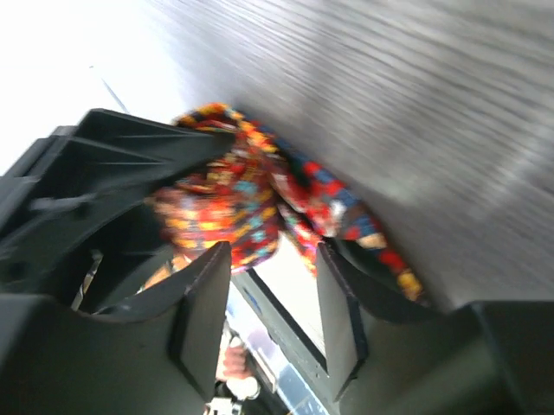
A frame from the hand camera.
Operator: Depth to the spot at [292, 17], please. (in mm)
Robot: 107 millimetres
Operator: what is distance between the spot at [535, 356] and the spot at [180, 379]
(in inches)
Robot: 2.8 inches
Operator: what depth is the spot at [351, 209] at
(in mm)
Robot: 126 millimetres
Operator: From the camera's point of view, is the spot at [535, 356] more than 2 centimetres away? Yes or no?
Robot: yes
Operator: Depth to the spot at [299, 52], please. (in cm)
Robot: 11.2 centimetres
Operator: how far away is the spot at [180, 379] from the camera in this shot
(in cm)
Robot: 7.7 centimetres
